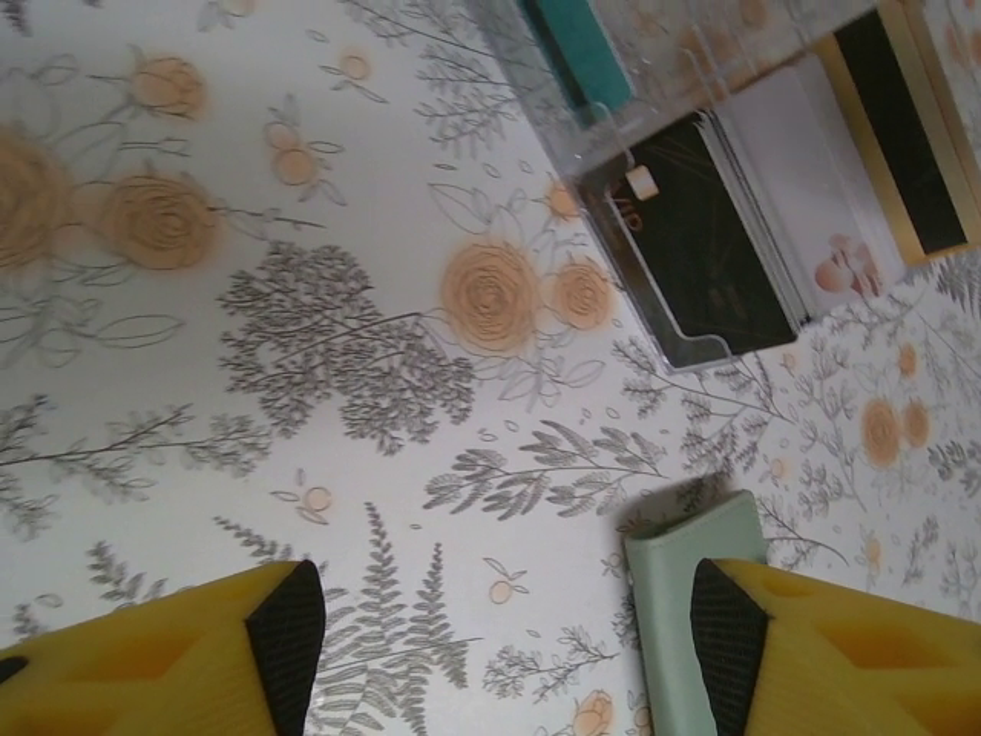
Input: how much to nudge the hand left or right for the gold-and-black card seen at (897,129)
Roughly is fine.
Output: 13 centimeters to the right.
Input: Would a 10 centimeters advance of the TCP along its approach vector fall short of the white card seen at (805,184)?
Output: Yes.
Input: Is the pointing axis of your fingers within 3 centimeters of the black card seen at (698,230)?
Output: No.
Input: Tell me the along-axis distance from the gripper's tips to the black card seen at (698,230). Roughly is fine.
Output: 15 centimeters.
Input: Q: how far are the fingertips from the teal card seen at (575,52)? Roughly is fine.
Output: 19 centimeters.
